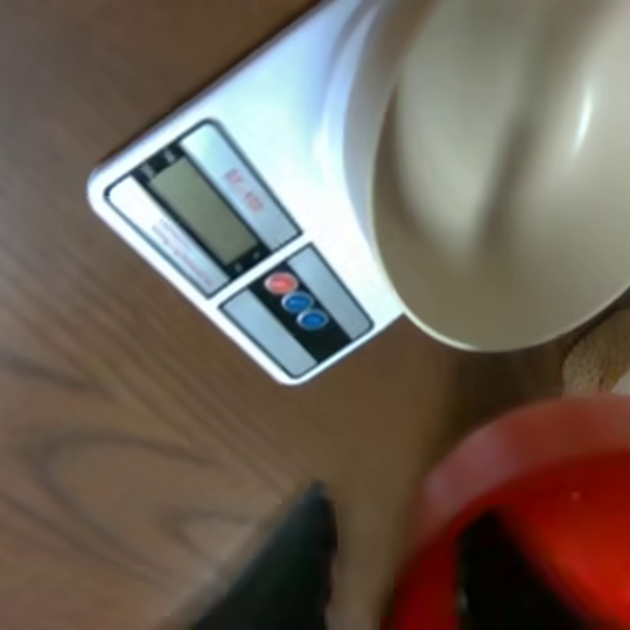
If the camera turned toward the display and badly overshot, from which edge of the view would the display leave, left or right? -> right
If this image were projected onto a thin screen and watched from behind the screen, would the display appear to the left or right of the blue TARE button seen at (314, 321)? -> right
